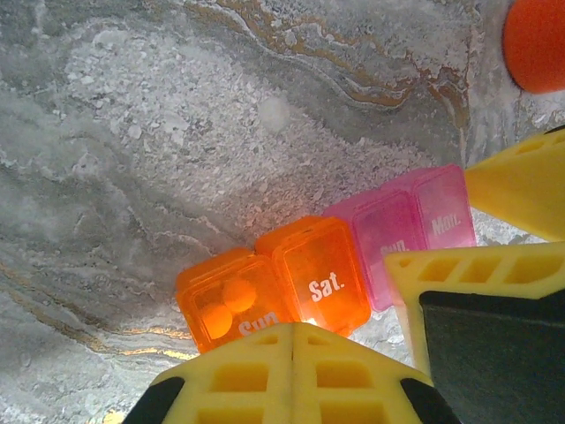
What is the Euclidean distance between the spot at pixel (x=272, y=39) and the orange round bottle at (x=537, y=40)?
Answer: 13 centimetres
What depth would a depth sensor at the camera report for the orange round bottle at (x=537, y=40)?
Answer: 16 centimetres
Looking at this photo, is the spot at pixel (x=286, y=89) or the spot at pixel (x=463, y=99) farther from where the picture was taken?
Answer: The spot at pixel (x=463, y=99)
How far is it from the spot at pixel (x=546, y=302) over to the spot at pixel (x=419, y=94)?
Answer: 11 centimetres
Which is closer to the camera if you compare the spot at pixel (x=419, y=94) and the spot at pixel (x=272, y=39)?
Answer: The spot at pixel (x=272, y=39)
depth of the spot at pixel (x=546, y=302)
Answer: 6 centimetres
